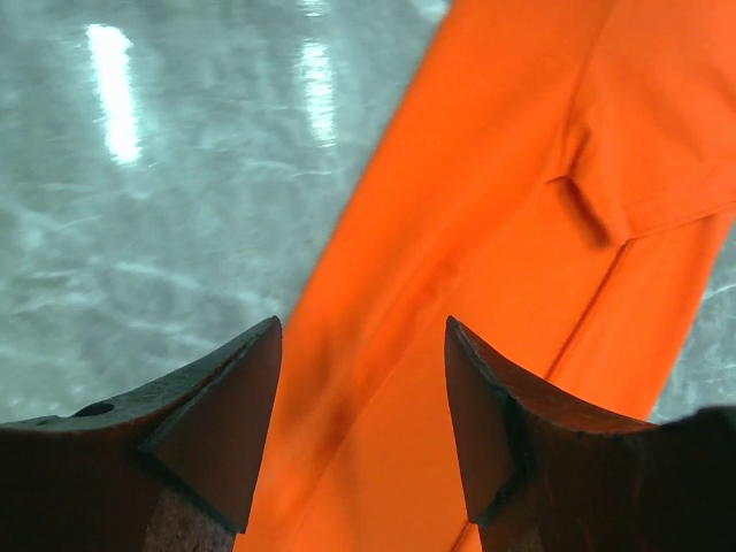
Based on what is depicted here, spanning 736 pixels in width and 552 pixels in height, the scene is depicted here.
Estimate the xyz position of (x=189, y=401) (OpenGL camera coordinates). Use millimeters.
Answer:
(-34, -23, -82)

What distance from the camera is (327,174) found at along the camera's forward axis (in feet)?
0.793

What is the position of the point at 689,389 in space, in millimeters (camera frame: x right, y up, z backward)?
(235, -87, -337)

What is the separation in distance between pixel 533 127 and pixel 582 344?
0.473 ft

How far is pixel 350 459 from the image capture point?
10.77 inches

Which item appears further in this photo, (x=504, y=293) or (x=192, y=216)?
(x=504, y=293)

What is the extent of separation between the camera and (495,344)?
28.0 cm

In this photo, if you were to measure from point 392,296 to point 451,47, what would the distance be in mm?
139

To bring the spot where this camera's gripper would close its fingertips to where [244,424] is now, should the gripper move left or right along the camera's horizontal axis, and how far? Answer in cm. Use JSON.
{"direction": "left", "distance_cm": 2.7}

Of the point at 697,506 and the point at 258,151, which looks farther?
the point at 258,151

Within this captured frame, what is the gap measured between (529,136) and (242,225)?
0.559ft

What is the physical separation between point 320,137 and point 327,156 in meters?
0.011

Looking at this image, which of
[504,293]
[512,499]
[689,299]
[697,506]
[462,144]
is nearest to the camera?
[697,506]

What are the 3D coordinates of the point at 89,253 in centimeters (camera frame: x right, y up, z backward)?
(-14.1, 1.0, -22.0)

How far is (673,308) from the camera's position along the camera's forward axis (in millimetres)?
313

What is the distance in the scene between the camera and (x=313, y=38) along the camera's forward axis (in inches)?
8.95

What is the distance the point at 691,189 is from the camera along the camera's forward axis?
0.290 m

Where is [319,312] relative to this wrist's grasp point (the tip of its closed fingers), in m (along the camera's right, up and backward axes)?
(-0.027, -0.003, -0.103)

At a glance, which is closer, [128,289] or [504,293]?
[128,289]

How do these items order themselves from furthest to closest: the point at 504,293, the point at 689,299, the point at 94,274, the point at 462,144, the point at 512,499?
the point at 689,299 > the point at 504,293 > the point at 462,144 > the point at 94,274 > the point at 512,499

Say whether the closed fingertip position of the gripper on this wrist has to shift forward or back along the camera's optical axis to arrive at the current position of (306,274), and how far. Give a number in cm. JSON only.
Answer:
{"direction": "forward", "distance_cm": 9.9}

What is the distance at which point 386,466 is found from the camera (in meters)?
0.281

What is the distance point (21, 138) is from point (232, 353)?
0.177 metres

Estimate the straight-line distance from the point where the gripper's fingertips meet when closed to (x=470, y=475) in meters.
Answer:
0.059

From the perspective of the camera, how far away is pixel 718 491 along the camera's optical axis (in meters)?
0.034

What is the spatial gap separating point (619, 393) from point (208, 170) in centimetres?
30.2

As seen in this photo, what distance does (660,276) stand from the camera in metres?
0.304
